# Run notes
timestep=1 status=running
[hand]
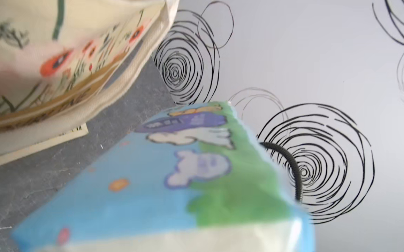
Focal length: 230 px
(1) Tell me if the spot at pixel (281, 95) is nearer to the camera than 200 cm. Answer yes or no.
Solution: Yes.
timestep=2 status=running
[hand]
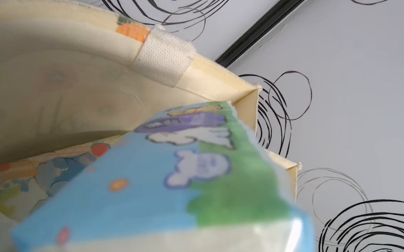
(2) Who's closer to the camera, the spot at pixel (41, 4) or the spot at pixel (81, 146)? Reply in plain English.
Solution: The spot at pixel (41, 4) is closer.
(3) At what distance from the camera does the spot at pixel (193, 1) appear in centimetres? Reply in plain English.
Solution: I'd estimate 52.2 cm.
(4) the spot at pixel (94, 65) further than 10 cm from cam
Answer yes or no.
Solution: Yes.
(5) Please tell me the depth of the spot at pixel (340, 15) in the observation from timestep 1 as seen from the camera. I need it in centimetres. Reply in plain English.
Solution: It's about 60.5 cm away.
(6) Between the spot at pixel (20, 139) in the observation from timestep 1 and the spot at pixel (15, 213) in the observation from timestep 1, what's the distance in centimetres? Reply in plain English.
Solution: I get 15.8 cm.
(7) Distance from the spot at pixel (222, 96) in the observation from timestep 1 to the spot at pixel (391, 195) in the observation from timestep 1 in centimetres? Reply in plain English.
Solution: It comes to 50.7 cm.
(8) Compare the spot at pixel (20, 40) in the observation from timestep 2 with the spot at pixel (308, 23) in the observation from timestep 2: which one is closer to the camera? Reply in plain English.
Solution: That's the spot at pixel (20, 40) in the observation from timestep 2.
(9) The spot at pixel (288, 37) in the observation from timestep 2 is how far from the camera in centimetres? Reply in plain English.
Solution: Close to 66.4 cm.
